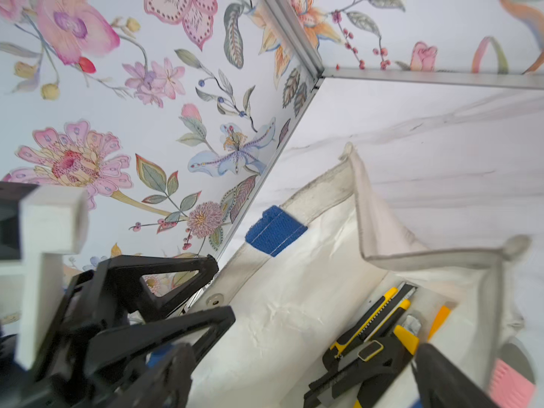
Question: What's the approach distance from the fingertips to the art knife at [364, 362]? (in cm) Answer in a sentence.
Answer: Ignoring sideways offset, the art knife at [364, 362] is ahead of the fingertips along the approach axis by 12.2 centimetres.

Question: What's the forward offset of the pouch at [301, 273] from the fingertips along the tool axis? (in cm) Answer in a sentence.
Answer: Along where the gripper points, the separation between its tips and the pouch at [301, 273] is 14.0 centimetres.

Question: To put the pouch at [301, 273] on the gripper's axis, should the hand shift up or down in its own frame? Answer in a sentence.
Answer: In the gripper's own frame, the vertical direction toward the pouch at [301, 273] is down.

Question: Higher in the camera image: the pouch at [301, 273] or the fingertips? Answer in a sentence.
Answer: In the camera image, the pouch at [301, 273] appears higher than the fingertips.

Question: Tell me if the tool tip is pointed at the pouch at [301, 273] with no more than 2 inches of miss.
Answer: No

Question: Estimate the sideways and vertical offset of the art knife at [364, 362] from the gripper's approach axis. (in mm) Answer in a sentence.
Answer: The sideways and vertical offset from the gripper's axis to the art knife at [364, 362] is 68 millimetres right and 175 millimetres down.

